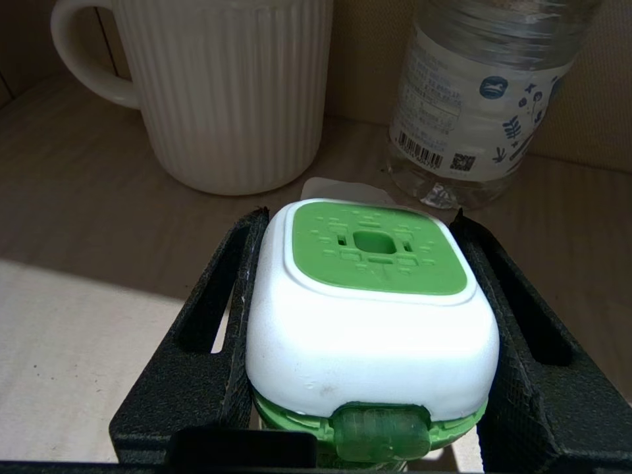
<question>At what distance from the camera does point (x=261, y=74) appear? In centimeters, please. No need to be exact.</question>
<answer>That's 17 cm.</answer>
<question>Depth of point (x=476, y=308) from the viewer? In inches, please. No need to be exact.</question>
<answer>Close to 3 in.</answer>
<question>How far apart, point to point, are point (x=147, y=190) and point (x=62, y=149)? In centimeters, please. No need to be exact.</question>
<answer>Around 5 cm.</answer>
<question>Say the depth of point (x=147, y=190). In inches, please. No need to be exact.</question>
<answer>Close to 8 in.</answer>
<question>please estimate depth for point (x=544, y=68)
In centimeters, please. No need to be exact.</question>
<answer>Close to 16 cm.</answer>
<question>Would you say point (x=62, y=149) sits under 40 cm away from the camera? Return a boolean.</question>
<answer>true</answer>
